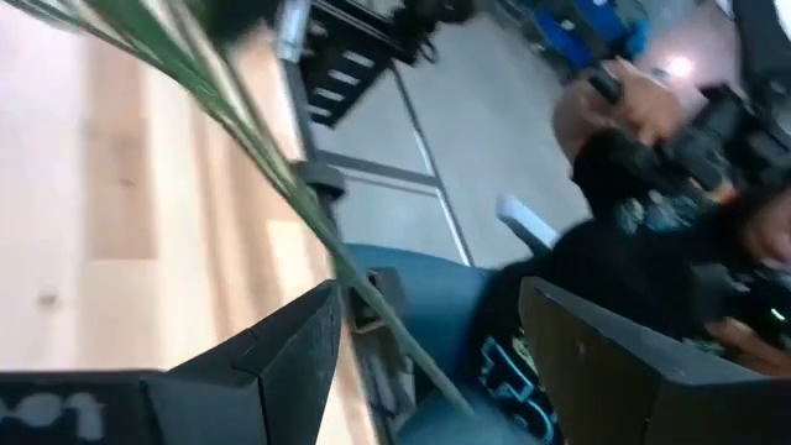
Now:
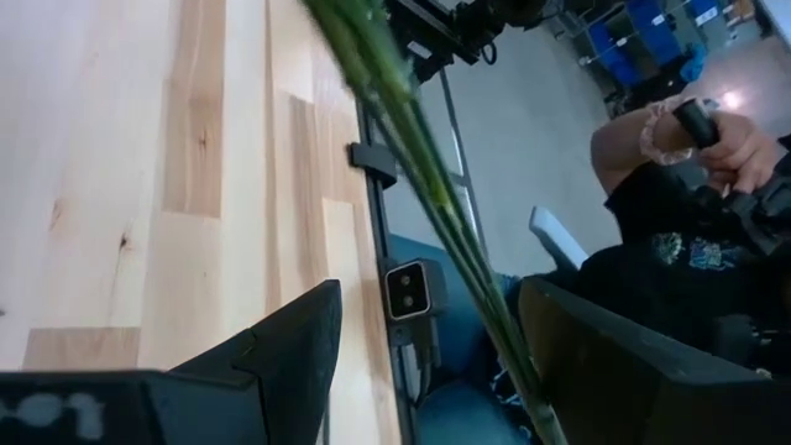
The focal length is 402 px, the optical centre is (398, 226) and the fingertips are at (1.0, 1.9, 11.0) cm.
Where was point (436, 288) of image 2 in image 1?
[395, 295]
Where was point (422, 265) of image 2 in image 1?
[376, 274]
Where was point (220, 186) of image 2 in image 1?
[152, 224]
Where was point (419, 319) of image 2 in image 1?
[383, 329]
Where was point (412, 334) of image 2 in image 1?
[379, 345]
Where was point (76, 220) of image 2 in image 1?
out of view
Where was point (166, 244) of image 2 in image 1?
[97, 292]
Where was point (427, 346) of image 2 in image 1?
[394, 355]
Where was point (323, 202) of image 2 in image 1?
[268, 224]
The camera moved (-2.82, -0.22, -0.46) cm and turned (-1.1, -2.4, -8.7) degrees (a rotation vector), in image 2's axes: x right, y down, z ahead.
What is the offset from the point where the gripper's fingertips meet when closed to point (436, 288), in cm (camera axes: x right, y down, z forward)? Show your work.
Same point in image 1: (395, 295)
Lens distortion: small
With the camera's turn undone = (395, 295) rotated by (1.1, 2.4, 8.7) degrees = (402, 287)
Disparity in x = 402 - 436 = -34 px
Pixels from centre = 402 - 398 = 4 px
Depth = (focal length × move right - pixels from centre × move ahead) / disparity = (402 × (-2.82) - 4 × (-0.46)) / (-34) = (-1133.64 - (-1.84)) / (-34) = -1131.8 / (-34) = 33.3 cm
Right of the camera = (x - centre x) × depth / focal length = (436 - 398) × 33.3 / 402 = 3.1 cm
Down from the camera = (y - centre y) × depth / focal length = (288 - 226) × 33.3 / 402 = 5.1 cm
Offset = (right, down, depth) - fingertips = (3.1, 5.1, 33.3) - (1.0, 1.9, 11.0) = (2.1, 3.2, 22.3) cm
If I closed now, would that point be between the fingertips? no
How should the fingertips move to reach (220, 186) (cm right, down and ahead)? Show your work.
Same point in image 1: (152, 224)
Lens distortion: small
With the camera's turn undone = (152, 224) rotated by (1.1, 2.4, 8.7) degrees = (178, 181)
Disparity in x = 178 - 220 = -42 px
Pixels from centre = 178 - 398 = -220 px
Depth = (focal length × move right - pixels from centre × move ahead) / disparity = (402 × (-2.82) - (-220) × (-0.46)) / (-42) = (-1133.64 - 101.2) / (-42) = -1234.84 / (-42) = 29.4 cm
Right of the camera = (x - centre x) × depth / focal length = (220 - 398) × 29.4 / 402 = -13.0 cm
Down from the camera = (y - centre y) × depth / focal length = (186 - 226) × 29.4 / 402 = -2.9 cm
Offset = (right, down, depth) - fingertips = (-13.0, -2.9, 29.4) - (1.0, 1.9, 11.0) = (-14.0, -4.8, 18.4) cm
If I closed now, would that point be between the fingertips? no
